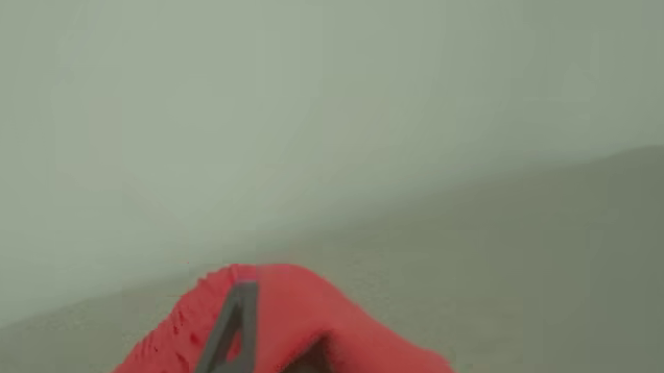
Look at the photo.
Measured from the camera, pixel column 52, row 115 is 33 cm away.
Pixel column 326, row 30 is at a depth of 44 cm.
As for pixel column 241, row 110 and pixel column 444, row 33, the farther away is pixel column 444, row 33.
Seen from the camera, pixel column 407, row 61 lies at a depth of 50 cm.
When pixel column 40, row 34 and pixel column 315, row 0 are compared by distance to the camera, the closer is pixel column 40, row 34.
